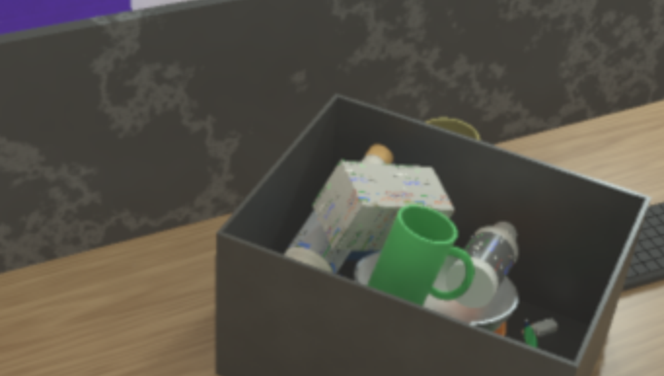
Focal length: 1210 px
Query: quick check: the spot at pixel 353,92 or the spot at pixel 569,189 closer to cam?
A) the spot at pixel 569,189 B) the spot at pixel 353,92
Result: A)
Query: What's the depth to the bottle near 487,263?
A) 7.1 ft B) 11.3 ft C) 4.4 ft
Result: C)
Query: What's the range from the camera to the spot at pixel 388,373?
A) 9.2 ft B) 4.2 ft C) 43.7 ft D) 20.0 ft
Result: B)
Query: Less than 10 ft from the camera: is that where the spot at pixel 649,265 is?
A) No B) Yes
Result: B)
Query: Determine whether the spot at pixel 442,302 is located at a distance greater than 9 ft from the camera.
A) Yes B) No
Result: B)
